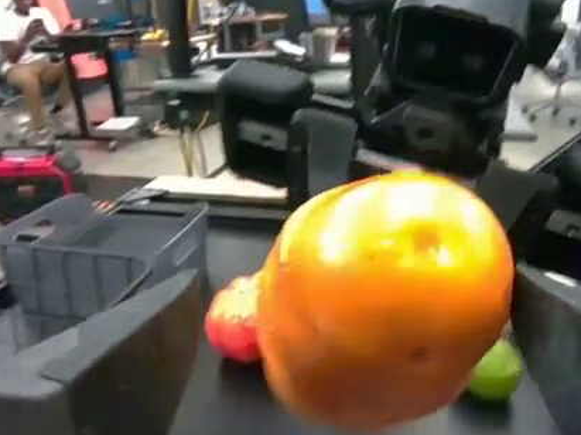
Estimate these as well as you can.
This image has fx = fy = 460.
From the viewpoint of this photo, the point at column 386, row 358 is 92 mm away.
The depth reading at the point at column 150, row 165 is 3785 mm.
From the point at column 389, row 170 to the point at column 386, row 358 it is 120 mm.
